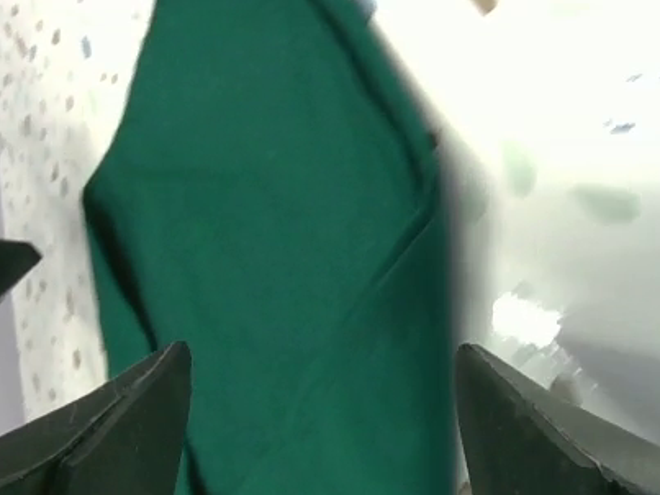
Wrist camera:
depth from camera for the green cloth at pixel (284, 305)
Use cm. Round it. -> 24 cm
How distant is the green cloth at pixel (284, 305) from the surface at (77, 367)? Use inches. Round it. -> 12 in
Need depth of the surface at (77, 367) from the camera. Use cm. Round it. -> 49 cm
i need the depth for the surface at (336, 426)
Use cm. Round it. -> 21 cm
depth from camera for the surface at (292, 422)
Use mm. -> 242 mm
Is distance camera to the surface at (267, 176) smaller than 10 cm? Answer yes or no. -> no
